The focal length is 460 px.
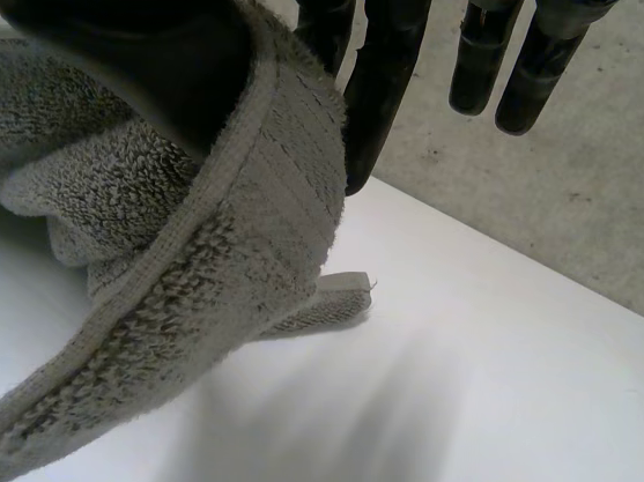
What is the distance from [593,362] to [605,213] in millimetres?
238

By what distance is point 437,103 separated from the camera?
26.02 inches

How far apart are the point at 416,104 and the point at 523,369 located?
41.8 cm

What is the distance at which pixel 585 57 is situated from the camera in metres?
0.561

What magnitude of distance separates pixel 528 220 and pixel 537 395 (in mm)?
328

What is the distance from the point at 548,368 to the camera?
42.5 cm

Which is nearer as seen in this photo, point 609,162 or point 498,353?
point 498,353

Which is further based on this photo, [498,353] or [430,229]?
[430,229]

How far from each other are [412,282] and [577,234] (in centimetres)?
29.9

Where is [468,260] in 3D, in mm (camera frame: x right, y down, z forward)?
(187, 25, 575)

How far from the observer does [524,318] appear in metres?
0.492

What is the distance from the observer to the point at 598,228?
0.607 m

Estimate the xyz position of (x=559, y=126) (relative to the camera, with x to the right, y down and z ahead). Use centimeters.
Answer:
(31.9, -15.4, 59.6)

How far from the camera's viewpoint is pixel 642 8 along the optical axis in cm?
52.2

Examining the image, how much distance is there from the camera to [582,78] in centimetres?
56.9

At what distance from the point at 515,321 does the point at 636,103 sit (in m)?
0.327

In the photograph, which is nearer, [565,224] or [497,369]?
[497,369]

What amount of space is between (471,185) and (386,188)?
0.126 metres

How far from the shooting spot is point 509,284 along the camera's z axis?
0.553m

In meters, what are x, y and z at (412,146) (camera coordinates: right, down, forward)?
(0.139, -0.146, 0.695)

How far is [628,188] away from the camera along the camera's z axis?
0.578 m
